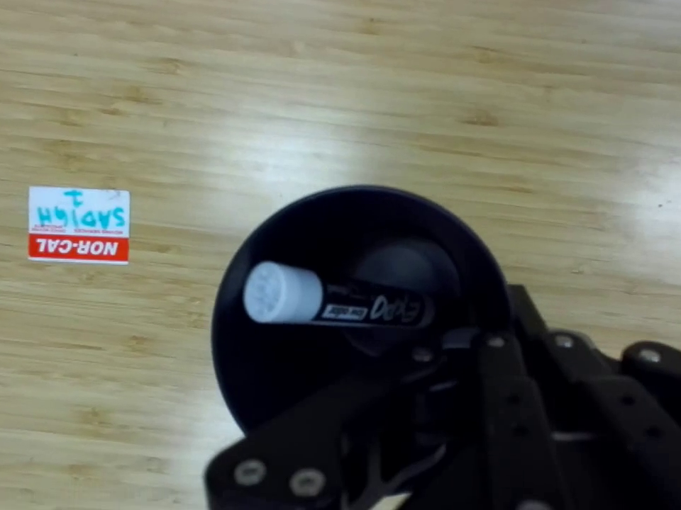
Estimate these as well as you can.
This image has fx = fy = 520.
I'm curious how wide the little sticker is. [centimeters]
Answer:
roughly 5.1 centimeters
